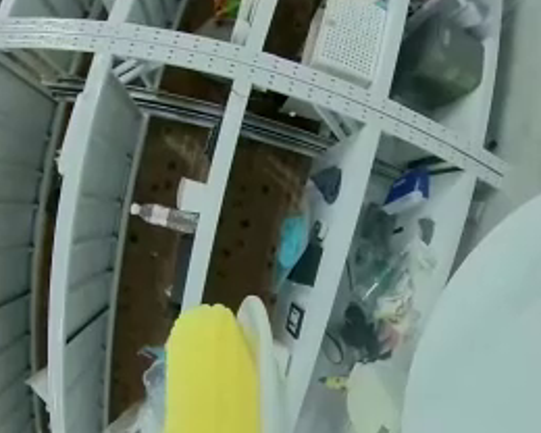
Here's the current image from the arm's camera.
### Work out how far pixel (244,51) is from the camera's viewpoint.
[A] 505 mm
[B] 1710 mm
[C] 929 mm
[C] 929 mm

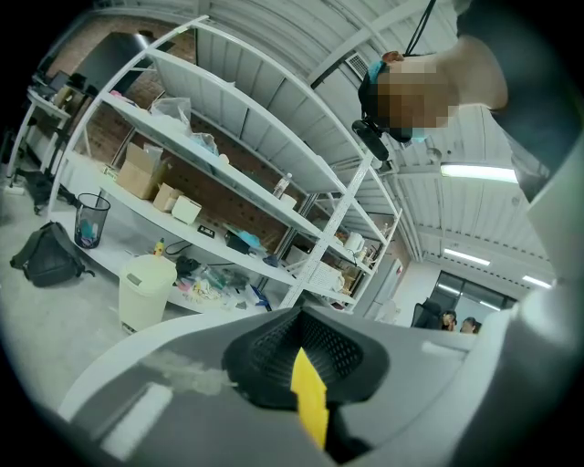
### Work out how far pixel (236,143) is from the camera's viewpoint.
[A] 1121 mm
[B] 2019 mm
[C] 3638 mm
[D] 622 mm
[A] 1121 mm

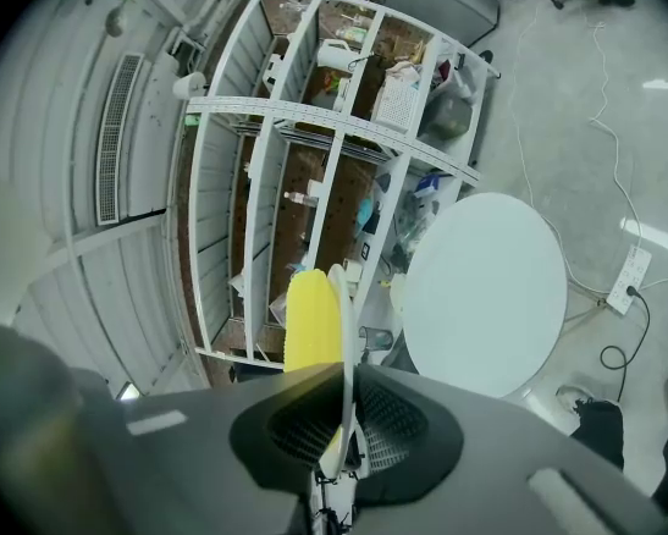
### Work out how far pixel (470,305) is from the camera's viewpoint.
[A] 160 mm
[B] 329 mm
[B] 329 mm

